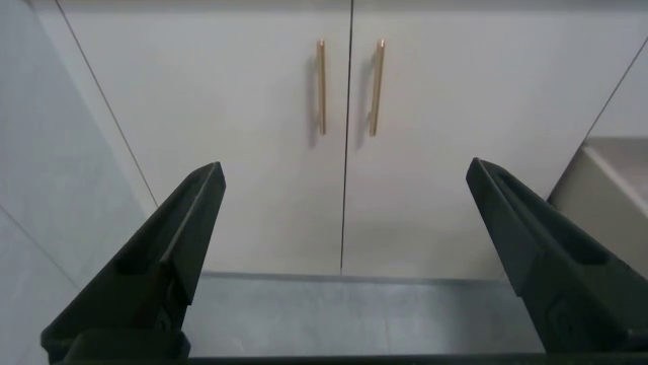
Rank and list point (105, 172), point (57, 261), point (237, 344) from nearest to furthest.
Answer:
point (57, 261) → point (105, 172) → point (237, 344)

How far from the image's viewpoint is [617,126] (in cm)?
54.0

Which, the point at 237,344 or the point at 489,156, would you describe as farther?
the point at 237,344

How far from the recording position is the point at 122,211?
650 mm

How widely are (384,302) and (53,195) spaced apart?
785mm

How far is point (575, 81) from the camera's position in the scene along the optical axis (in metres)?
0.484

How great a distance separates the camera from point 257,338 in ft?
2.805

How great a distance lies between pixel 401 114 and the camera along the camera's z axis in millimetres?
536

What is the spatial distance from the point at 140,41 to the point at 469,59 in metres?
0.485

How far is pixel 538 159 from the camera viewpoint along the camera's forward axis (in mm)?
582

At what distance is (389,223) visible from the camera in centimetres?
71.8

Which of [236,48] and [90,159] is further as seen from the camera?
[90,159]

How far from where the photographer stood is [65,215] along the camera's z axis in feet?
1.694

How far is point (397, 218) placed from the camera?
2.318 feet

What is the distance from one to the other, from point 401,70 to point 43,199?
0.571 m

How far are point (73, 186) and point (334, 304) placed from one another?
26.55 inches

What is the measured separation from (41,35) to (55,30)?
0.78 inches

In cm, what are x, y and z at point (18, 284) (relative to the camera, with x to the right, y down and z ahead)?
(-42.4, 13.1, 44.4)

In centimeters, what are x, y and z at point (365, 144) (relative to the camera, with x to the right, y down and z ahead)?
(7.4, -8.0, 58.0)

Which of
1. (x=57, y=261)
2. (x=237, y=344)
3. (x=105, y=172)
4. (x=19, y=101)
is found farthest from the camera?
(x=237, y=344)

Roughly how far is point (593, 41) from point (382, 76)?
0.969ft

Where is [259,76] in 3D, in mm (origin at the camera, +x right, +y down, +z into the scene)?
(-99, -175, 502)
